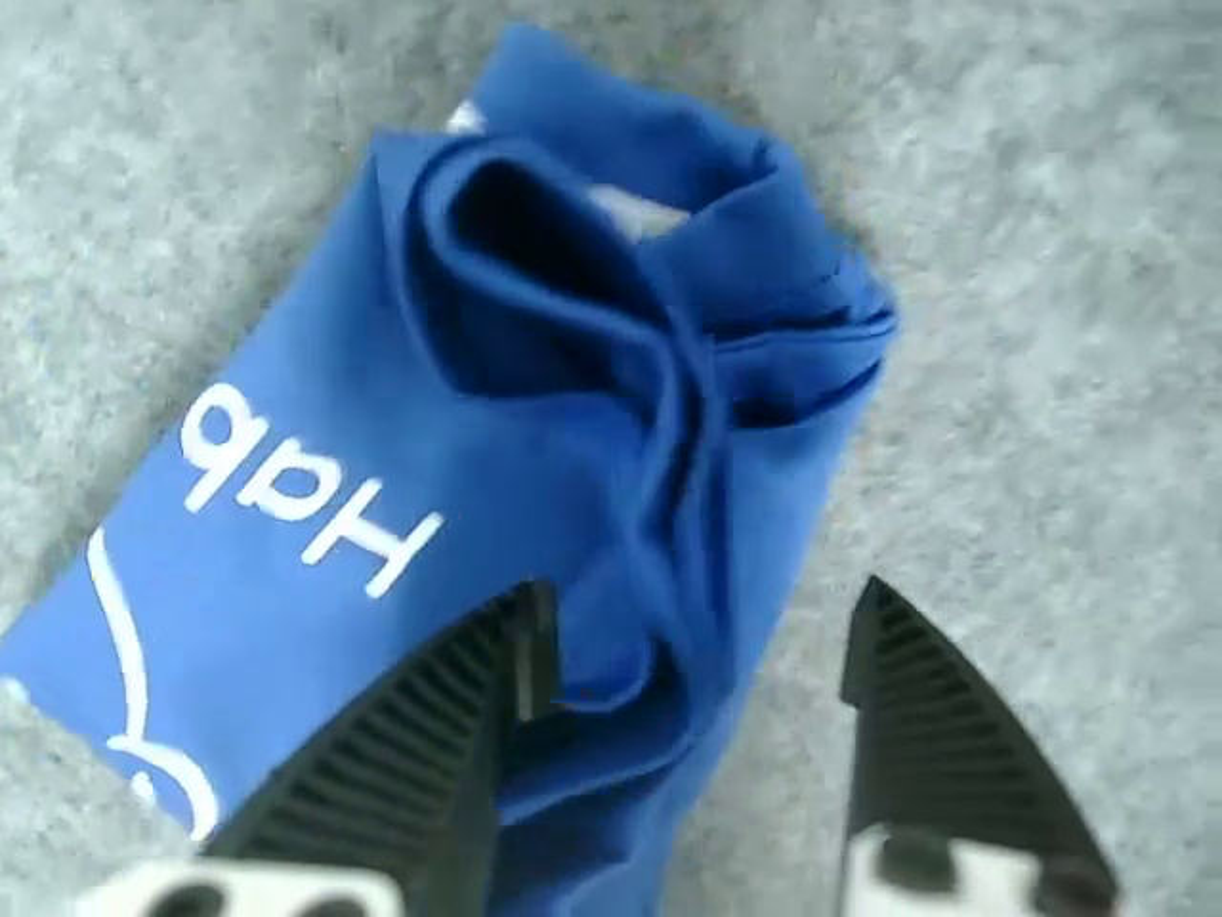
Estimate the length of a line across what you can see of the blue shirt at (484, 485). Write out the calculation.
Actual span ≈ 10.7 cm
Edge pixels: (225, 364), (775, 621)
Apparent span = √((775 − 225)² + (621 − 364)²) = 607 px
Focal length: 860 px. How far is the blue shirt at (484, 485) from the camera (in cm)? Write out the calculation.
Distance = focal length × actual span / apparent span = 860 × 10.7 / 607 = 15.2 cm
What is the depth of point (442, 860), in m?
0.084
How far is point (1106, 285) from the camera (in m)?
0.158
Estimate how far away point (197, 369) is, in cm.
16.4
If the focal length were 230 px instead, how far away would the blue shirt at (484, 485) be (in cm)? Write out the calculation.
Distance = focal length × actual span / apparent span = 230 × 10.7 / 607 = 4.1 cm
